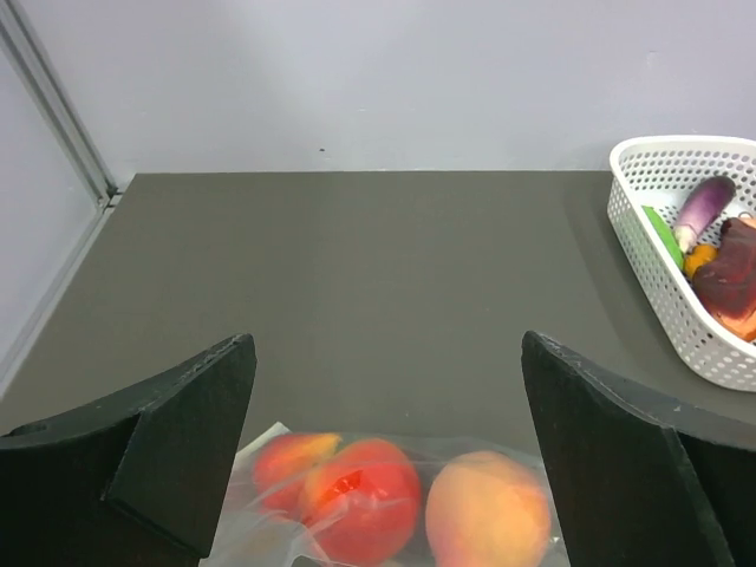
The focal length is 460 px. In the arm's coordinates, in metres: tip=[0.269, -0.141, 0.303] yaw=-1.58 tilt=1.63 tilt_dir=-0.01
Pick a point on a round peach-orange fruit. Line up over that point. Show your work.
Round peach-orange fruit: pixel (487, 514)
Spot straight below the gripper: (382, 527)
Error right in the image ≈ 0.060 m
Error up in the image ≈ -0.002 m
Image right, in the arm's axes = (cos(yaw), sin(yaw)) = (cos(-1.58), sin(-1.58)) = (-0.009, -1.000)
Image up, in the arm's axes = (-sin(yaw), cos(yaw)) = (1.000, -0.009)
Move = error right · image right + error up · image up = 0.060 · (-0.009, -1.000) + (-0.002) · (1.000, -0.009) = (-0.003, -0.060) m
New position = tip + move = (0.269, -0.141) + (-0.003, -0.060) = (0.266, -0.201) m
Length of the move = √((-0.003)² + (-0.060)²) = 0.060 m
Lined up to begin with (within 0.02 m)? 0.060 ≥ 0.02, so no
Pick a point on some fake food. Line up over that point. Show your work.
Fake food: pixel (360, 497)
Spot straight below the gripper: (382, 527)
Error right in the image ≈ -0.014 m
Error up in the image ≈ 0.015 m
Image right, in the arm's axes = (cos(yaw), sin(yaw)) = (cos(-1.58), sin(-1.58)) = (-0.009, -1.000)
Image up, in the arm's axes = (-sin(yaw), cos(yaw)) = (1.000, -0.009)
Move = error right · image right + error up · image up = -0.014 · (-0.009, -1.000) + 0.015 · (1.000, -0.009) = (0.015, 0.014) m
New position = tip + move = (0.269, -0.141) + (0.015, 0.014) = (0.284, -0.127) m
Length of the move = √(0.015² + 0.014²) = 0.021 m
Lined up to begin with (within 0.02 m)? 0.021 ≥ 0.02, so no
